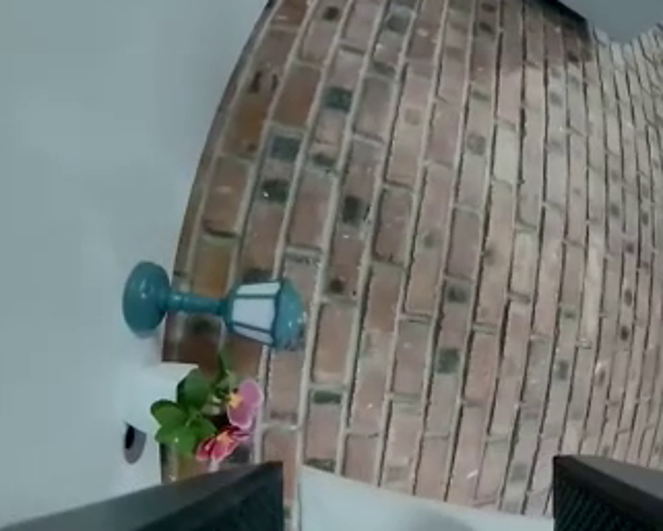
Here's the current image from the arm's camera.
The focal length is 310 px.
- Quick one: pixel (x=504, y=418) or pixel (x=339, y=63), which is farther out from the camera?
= pixel (x=339, y=63)
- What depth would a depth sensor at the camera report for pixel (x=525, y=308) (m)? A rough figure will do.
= 0.43
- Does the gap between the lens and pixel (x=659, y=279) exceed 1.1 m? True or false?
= False
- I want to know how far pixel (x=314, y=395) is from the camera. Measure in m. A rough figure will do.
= 0.40
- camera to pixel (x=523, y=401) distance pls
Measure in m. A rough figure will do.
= 0.41
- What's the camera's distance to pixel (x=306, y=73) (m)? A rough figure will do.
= 0.46
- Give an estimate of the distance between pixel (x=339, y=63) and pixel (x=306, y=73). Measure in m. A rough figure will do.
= 0.06
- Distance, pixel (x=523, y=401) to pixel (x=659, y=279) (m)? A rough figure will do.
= 0.48
